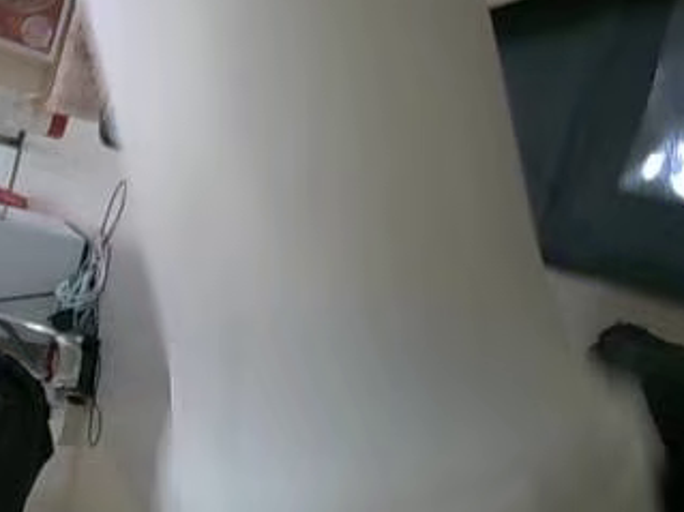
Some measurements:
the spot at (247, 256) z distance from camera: 62 millimetres.
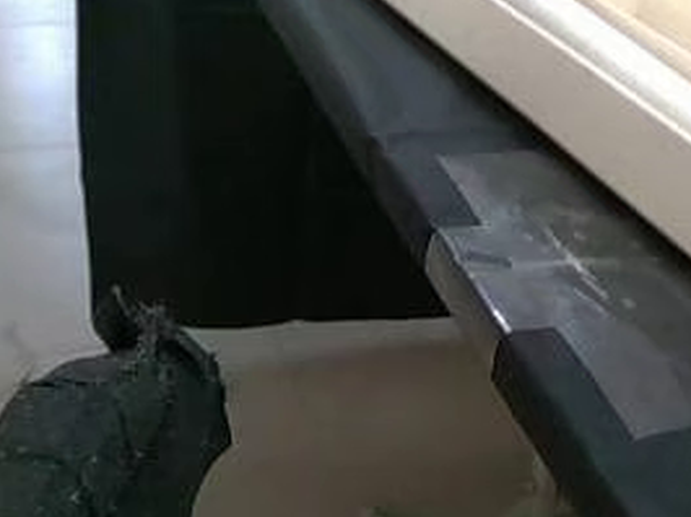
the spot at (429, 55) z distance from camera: 479 millimetres.
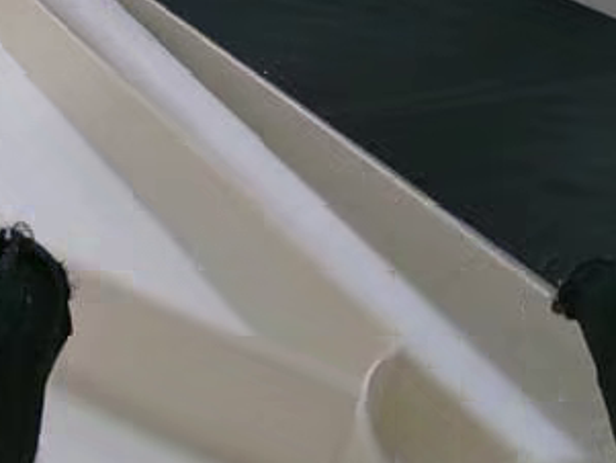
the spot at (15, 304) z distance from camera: 86 millimetres.
